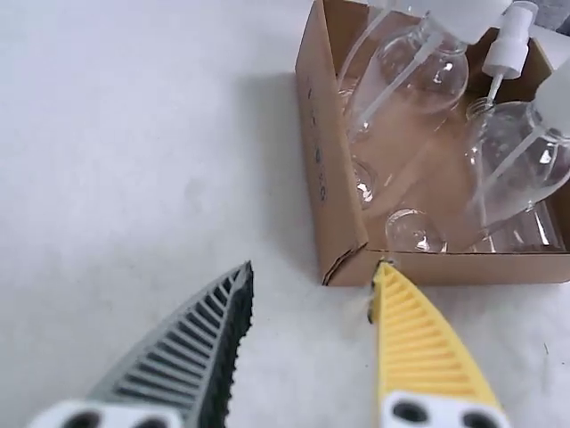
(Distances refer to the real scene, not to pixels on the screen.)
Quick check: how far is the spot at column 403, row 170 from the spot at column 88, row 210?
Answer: Estimated: 183mm.
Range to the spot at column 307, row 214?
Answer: Around 225mm.
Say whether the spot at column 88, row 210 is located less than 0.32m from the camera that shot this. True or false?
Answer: true
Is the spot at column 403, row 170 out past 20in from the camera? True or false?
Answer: false
